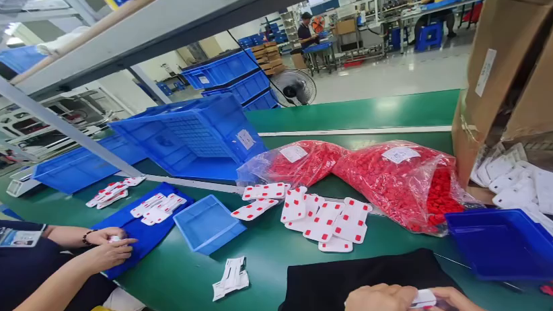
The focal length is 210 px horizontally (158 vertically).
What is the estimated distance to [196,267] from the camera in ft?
1.660

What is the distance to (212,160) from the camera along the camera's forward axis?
3.590 ft

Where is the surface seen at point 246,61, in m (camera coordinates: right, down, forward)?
(-0.203, -0.885, 1.656)

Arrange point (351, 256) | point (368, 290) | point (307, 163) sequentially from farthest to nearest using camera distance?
point (307, 163) > point (351, 256) > point (368, 290)

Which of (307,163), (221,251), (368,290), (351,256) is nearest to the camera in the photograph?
(368,290)

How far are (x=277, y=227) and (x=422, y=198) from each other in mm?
345

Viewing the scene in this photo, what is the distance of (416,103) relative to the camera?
210.90 inches

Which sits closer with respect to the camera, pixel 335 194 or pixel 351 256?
pixel 351 256

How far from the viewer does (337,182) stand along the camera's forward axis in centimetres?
61.3

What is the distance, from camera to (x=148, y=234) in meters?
0.685

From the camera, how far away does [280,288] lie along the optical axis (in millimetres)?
376

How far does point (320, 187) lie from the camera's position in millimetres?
609

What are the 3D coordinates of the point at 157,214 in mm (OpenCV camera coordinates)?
(-403, 266, 737)

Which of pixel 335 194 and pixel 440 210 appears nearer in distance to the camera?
pixel 440 210

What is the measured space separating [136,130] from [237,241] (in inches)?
27.68

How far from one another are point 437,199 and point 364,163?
197 mm

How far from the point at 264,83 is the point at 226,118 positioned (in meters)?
1.296

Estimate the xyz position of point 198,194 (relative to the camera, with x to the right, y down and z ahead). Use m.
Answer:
(-0.291, 0.194, 0.809)

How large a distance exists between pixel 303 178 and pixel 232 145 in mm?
252

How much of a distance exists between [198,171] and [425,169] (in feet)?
3.140

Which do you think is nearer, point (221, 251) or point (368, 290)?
point (368, 290)

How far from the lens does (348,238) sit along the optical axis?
1.348ft

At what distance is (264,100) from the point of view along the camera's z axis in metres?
1.822
